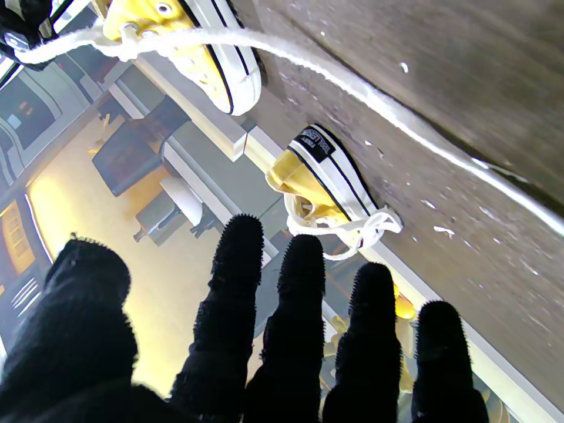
the spot at pixel column 36, row 173-the spot at pixel column 392, row 224 closer to camera = the spot at pixel column 392, row 224
camera range to the spot at pixel column 400, row 22 = 12.0 cm
farther object (the spot at pixel column 154, row 255 | the spot at pixel column 541, row 130) = the spot at pixel column 154, row 255
range the spot at pixel column 541, row 130 to the spot at pixel column 36, row 173 = 101.3 cm
camera depth of the spot at pixel column 430, row 187 = 20.6 cm
the spot at pixel column 392, row 74 camera range = 14.8 cm
Euclidean distance the spot at pixel column 392, row 74 to the spot at pixel column 430, row 187 = 8.8 cm
distance from the spot at pixel column 154, row 255 to the spot at pixel column 392, row 224 = 49.0 cm
